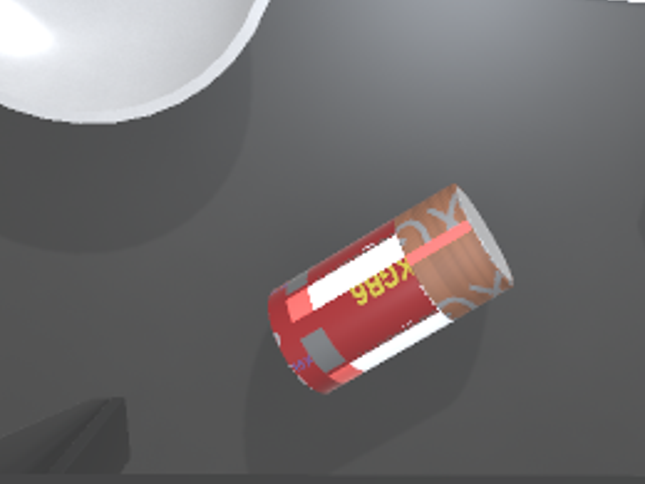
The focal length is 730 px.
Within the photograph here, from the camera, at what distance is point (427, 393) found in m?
0.240

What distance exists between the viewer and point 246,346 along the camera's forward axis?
24.0 centimetres

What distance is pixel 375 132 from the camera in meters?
0.209

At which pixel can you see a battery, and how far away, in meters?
[388, 291], 0.192 meters

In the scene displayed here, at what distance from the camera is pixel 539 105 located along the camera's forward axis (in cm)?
20.0
